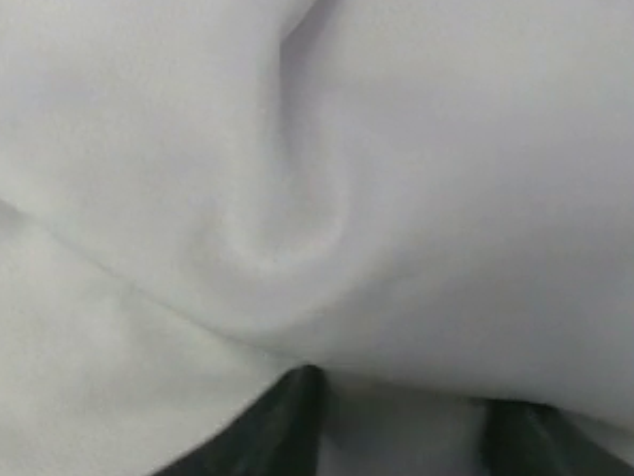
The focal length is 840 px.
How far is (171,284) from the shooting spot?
0.12m

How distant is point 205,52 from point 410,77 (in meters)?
0.03

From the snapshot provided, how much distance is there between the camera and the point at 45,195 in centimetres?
12.8

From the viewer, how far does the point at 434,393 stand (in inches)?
5.07

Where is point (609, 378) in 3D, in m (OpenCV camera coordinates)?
(0.042, 0.020, 0.116)

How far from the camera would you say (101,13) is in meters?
0.13

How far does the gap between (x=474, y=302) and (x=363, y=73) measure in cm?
3.8

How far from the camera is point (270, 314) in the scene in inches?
4.72

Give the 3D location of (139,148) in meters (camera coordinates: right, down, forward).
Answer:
(-0.025, -0.013, 0.125)

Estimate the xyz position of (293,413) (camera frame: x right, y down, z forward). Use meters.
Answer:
(-0.003, 0.025, 0.120)

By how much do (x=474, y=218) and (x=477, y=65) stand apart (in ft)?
0.08

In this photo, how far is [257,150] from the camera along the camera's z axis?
120 millimetres

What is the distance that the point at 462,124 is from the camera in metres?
0.12

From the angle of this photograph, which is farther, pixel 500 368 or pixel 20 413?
pixel 20 413

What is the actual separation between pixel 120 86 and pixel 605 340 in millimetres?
78

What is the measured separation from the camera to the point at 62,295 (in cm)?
13.9

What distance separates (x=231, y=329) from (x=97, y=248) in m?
0.02

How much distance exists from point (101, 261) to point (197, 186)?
0.02 meters

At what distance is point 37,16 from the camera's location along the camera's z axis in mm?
128
